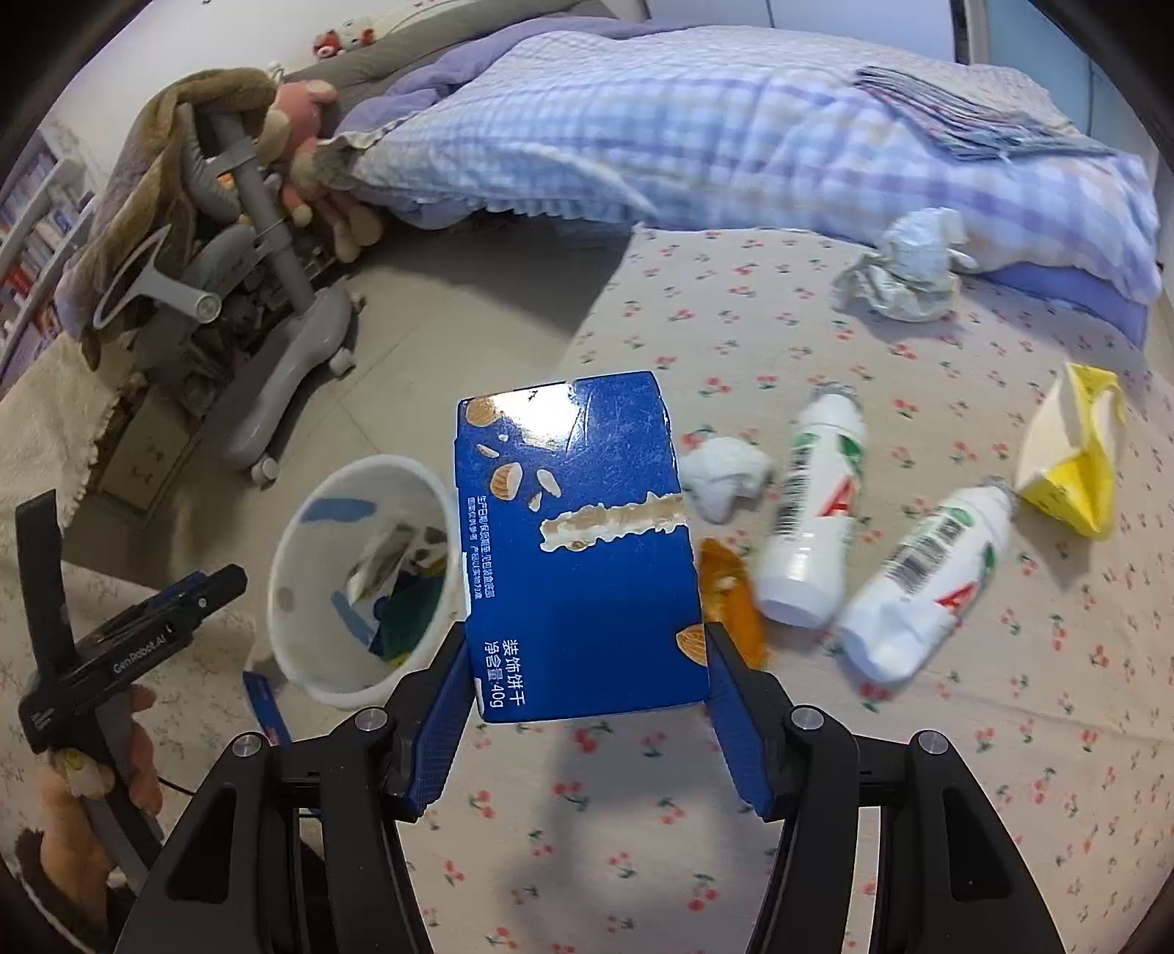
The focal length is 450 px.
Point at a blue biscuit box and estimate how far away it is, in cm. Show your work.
Pixel: (580, 577)
Endpoints: (464, 561), (688, 535)
Size in the image = √((688 - 464)² + (561 - 535)²) = 226 px
True size ≈ 5.5 cm
Distance from the camera = focal length × true size / size in the image = 450 × 5.5 / 226 = 11.0 cm
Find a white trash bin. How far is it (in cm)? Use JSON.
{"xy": [320, 654], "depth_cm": 30.5}
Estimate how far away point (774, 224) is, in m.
0.320
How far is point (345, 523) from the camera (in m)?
0.349
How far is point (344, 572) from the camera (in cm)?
36.7
